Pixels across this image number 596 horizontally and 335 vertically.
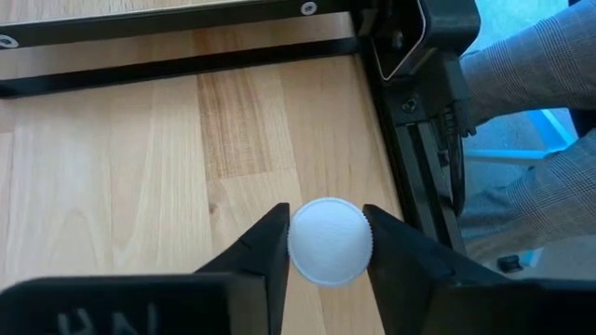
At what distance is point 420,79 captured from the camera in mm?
143

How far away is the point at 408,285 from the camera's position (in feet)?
0.236

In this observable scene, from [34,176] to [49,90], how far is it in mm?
47

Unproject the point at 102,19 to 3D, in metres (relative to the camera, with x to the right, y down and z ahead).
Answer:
(-0.082, -0.063, 0.124)

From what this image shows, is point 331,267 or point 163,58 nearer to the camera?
point 331,267

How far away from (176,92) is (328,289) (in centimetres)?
13.1

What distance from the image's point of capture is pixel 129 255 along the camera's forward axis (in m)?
0.142

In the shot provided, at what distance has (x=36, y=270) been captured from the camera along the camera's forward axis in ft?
0.451

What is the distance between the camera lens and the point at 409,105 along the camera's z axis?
0.523ft

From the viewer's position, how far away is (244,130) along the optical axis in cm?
16.2

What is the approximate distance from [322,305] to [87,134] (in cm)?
14.8

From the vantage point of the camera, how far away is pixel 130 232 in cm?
14.4

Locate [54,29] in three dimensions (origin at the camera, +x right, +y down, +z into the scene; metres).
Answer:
(-0.102, -0.059, 0.124)

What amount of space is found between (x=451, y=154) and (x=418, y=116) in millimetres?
32

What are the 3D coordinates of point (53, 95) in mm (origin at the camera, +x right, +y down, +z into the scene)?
(-134, -41, 161)

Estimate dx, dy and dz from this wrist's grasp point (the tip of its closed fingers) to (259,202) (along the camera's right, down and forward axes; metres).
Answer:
(-0.031, -0.003, 0.043)

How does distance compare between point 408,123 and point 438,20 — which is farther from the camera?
point 408,123

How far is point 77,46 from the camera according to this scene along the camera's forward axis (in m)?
0.167

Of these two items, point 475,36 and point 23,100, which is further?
point 23,100

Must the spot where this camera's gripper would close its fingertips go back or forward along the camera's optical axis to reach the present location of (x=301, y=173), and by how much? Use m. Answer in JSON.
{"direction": "forward", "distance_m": 0.048}

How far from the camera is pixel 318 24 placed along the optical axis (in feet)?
0.589

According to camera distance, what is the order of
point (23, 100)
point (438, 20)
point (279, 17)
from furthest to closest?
point (23, 100) → point (279, 17) → point (438, 20)

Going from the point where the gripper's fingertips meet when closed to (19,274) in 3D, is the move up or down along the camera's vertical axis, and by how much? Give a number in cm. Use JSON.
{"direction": "down", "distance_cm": 2.8}

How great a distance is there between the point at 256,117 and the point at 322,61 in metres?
0.053

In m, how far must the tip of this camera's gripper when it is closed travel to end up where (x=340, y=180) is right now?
0.051

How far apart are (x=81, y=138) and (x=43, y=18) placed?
0.057 meters

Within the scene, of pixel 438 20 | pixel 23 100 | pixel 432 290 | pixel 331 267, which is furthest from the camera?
pixel 23 100
